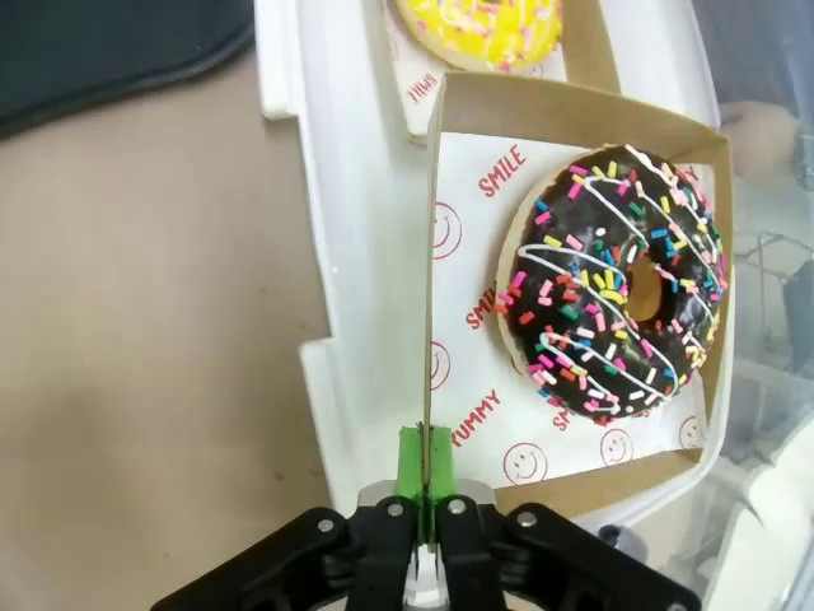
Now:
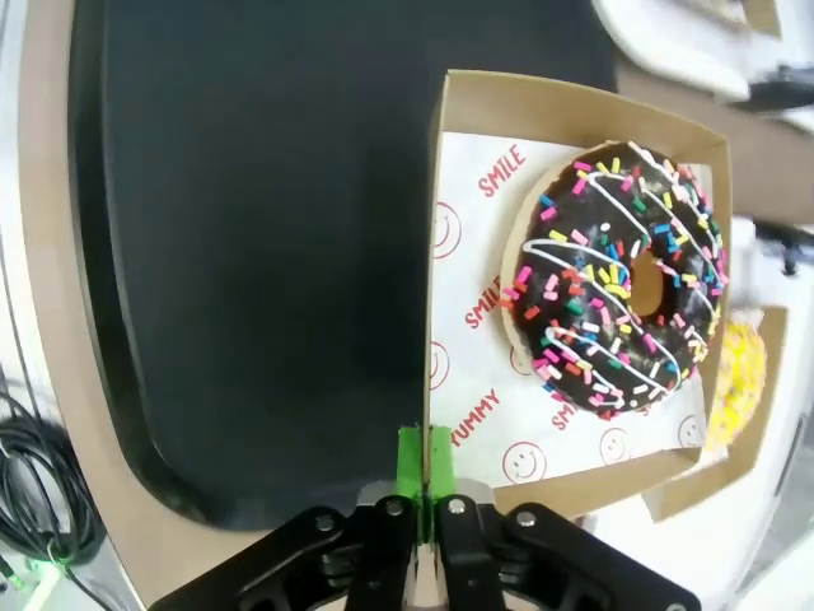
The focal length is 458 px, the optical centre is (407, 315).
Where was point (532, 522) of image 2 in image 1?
on the gripper
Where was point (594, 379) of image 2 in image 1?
moved
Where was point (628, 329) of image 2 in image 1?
moved
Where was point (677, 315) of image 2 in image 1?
moved
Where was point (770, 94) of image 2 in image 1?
out of view
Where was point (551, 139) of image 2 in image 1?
moved
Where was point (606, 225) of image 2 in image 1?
moved
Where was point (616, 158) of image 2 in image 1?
moved
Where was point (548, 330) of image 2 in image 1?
moved
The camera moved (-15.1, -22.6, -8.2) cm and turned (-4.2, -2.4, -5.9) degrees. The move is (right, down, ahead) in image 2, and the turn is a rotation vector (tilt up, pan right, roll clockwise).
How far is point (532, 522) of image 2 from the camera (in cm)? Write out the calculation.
In image 1: it moves with the camera, so can't triangulate
Depth ≈ 9.5 cm
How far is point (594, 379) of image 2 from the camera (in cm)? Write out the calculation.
In image 1: it moved, so can't triangulate
Depth ≈ 12.8 cm
